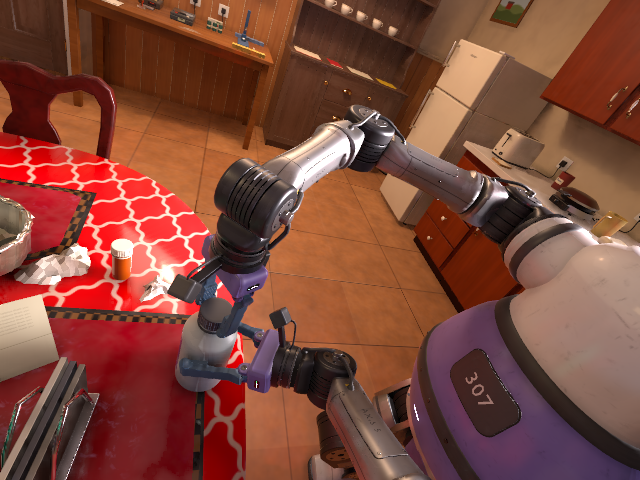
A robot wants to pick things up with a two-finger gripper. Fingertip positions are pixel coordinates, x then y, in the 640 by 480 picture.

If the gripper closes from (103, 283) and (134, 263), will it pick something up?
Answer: No

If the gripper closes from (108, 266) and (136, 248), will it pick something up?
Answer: Yes

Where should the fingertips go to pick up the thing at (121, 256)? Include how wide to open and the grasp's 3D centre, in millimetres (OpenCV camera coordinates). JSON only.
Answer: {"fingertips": [[104, 256], [138, 256]], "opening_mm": 57, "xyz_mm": [-383, 33, 639]}

